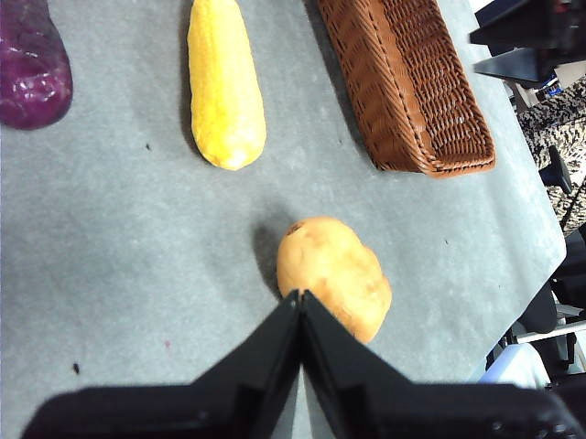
How far across, left or right, is the purple eggplant from the jaws (meters)? Use signs: + is right. Answer: -0.110
How far across, left or right, is the brown wicker basket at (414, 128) from the jaws (meters)? Count right as positive. Answer: 0.090
Tell me how much farther the gripper must advance to line up with the purple eggplant. In meters, please. Answer: 0.069
How far away along the pointing direction is the brown wicker basket from the gripper fingertips (meters)? Answer: 0.216
Looking at the wrist camera feed, what's the up/down separation between the brown wicker basket and the gripper's pointing line (meters)? Count down as positive. Answer: -0.025
What is the up/down distance the TCP must travel in the tool frame to align with the purple eggplant (meters)? Use signs: + is down. Answer: -0.069
